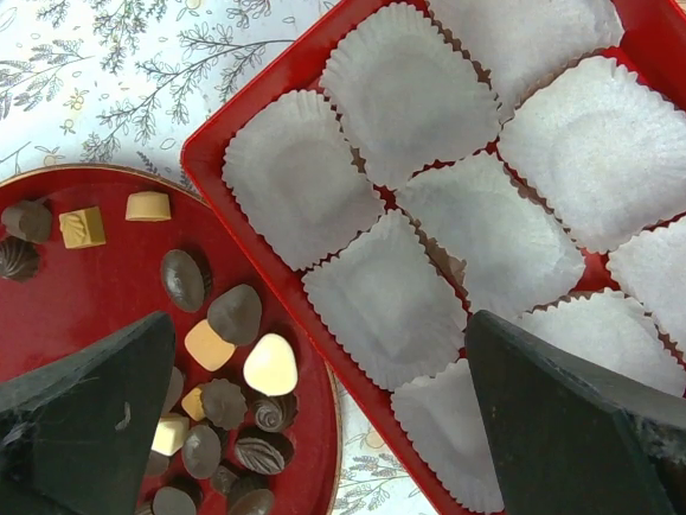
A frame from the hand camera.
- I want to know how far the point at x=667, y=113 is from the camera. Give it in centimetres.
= 24.9
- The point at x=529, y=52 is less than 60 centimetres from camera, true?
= Yep.
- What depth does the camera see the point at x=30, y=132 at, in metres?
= 0.318
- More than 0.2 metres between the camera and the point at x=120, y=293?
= Yep.
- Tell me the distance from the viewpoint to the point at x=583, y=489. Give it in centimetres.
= 8.4
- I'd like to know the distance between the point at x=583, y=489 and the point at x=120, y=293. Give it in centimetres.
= 29.2
